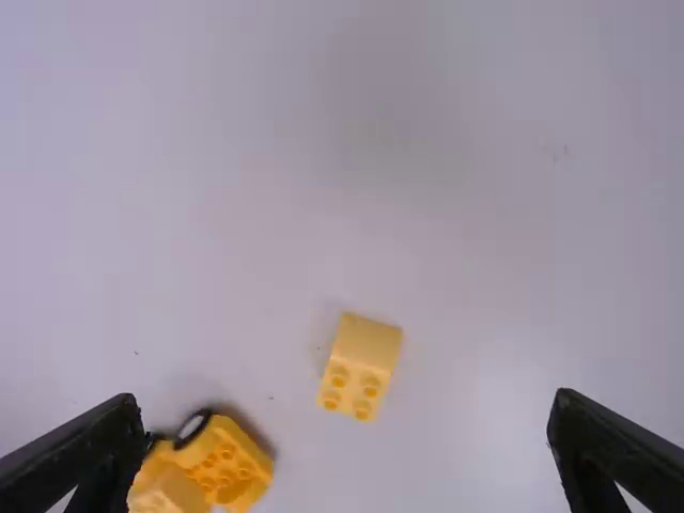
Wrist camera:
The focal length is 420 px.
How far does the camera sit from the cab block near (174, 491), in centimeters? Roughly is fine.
It's 24 cm away.
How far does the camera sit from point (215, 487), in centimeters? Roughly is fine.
It's 25 cm away.
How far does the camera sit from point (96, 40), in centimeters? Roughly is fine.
It's 18 cm away.
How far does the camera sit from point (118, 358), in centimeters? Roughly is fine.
It's 25 cm away.
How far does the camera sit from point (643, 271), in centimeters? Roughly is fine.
It's 19 cm away.
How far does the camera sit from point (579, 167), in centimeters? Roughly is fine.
It's 18 cm away.
